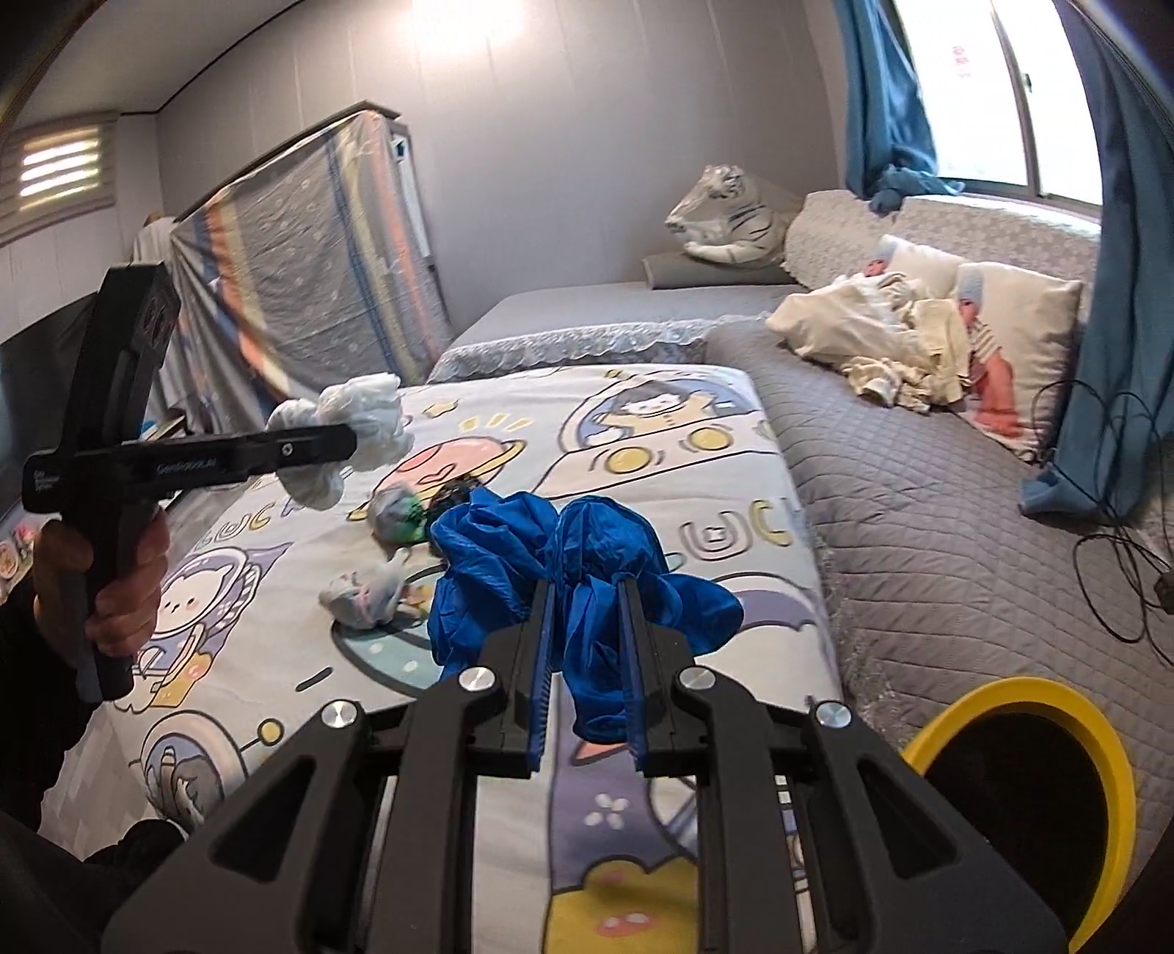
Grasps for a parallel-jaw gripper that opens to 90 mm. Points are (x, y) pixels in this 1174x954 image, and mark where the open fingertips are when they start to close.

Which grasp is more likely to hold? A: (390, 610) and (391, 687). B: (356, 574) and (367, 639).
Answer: B

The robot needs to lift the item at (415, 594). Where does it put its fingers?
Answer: [[334, 647], [360, 569]]

